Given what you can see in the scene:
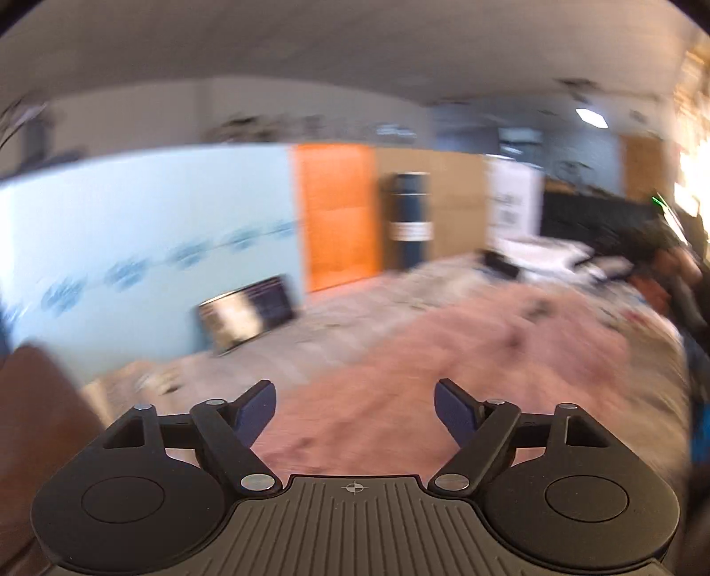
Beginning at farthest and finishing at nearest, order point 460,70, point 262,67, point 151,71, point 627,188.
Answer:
point 460,70 → point 262,67 → point 627,188 → point 151,71

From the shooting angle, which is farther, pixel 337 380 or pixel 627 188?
pixel 627 188

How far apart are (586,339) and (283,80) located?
488.9cm

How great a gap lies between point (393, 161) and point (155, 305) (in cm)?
56.6

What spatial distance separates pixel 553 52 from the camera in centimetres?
251.0

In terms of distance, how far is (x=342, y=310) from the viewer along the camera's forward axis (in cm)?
52.9

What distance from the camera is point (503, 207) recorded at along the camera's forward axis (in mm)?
971

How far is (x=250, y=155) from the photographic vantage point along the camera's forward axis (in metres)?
0.440

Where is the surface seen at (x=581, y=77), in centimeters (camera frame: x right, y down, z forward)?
(314.8, -319.2, 299.6)

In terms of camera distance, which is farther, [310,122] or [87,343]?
[310,122]

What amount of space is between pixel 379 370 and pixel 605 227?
6.219 feet

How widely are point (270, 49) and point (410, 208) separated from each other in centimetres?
357.5

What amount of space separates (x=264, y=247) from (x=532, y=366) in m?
0.401

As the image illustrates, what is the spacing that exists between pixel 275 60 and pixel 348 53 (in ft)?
2.896

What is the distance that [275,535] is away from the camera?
0.149ft

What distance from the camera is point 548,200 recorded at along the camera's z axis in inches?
69.22

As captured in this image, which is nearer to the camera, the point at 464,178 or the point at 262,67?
the point at 464,178

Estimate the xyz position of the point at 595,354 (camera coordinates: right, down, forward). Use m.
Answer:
(0.275, 0.057, 0.306)

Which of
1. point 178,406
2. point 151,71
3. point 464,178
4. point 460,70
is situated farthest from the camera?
point 460,70

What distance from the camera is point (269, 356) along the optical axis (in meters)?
0.383

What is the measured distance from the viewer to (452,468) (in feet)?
0.207

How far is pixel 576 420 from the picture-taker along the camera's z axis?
0.257 ft

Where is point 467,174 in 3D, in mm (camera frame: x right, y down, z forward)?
(302, -353, 815)
